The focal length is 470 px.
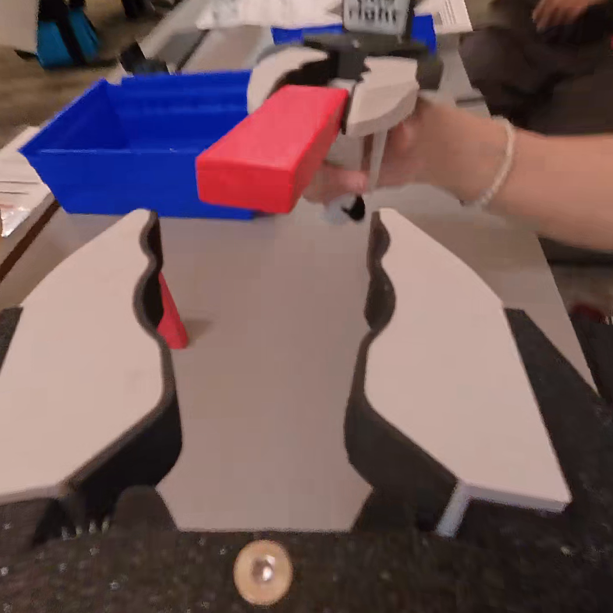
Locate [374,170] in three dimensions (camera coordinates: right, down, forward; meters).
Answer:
(0.032, -0.071, 0.237)

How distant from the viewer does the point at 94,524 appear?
0.068 m

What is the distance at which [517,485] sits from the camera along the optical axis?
6.7cm

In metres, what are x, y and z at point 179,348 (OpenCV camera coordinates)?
(-0.121, 0.035, 0.427)

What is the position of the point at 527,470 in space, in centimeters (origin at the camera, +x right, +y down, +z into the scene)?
(2.9, 2.1, 6.9)

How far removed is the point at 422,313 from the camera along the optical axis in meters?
0.091

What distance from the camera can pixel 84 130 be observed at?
60.6 centimetres

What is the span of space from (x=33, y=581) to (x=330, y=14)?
3.318 feet

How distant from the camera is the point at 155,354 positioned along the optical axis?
7.9 centimetres

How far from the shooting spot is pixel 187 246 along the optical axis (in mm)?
523

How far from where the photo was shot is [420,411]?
0.245 ft

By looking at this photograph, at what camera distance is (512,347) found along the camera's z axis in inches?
3.39

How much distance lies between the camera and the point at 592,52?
1044mm
